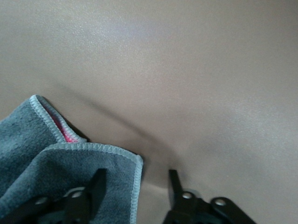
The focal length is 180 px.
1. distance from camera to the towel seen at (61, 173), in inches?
Approximately 5.2 in.
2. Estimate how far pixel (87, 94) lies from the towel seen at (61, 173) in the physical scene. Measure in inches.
Approximately 2.5 in.
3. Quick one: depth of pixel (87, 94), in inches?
Approximately 5.8 in.
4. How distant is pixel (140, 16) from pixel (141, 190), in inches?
Approximately 5.7 in.
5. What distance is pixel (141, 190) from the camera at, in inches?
Approximately 6.3 in.
